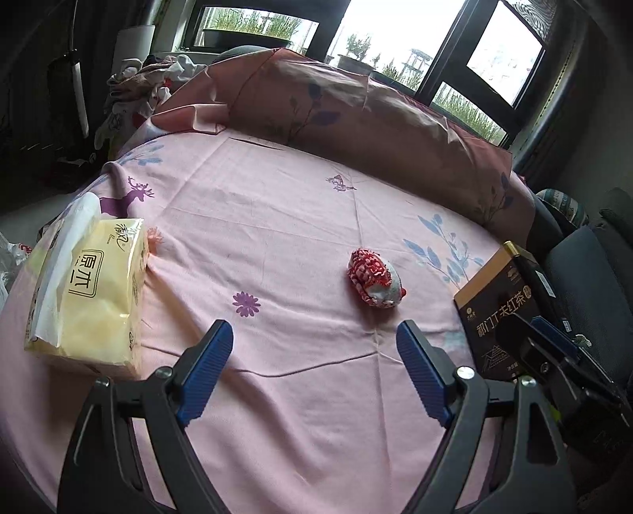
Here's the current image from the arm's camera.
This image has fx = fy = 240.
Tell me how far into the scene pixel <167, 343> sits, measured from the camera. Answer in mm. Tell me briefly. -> That's 154 mm.
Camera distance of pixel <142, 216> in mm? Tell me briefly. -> 203 mm, roughly.
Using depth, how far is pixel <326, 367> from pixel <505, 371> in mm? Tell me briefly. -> Somewhere around 209 mm.
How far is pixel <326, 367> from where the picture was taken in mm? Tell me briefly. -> 191 mm from the camera.
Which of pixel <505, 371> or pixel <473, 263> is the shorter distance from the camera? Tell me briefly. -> Pixel <505, 371> is nearer the lens.
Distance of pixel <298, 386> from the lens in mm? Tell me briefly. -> I'd estimate 171 mm.
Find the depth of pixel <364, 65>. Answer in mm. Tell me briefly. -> 931 mm or so.
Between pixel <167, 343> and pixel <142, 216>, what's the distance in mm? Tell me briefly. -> Close to 138 mm.
